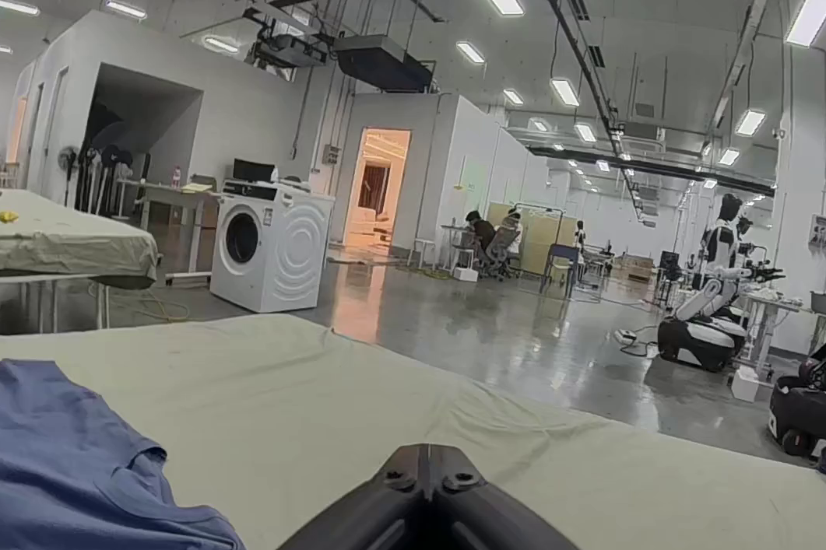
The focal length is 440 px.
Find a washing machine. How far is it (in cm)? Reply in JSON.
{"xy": [270, 240], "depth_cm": 271.3}
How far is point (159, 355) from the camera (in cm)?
74.3
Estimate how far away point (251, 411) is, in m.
0.635
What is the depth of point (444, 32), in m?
7.694
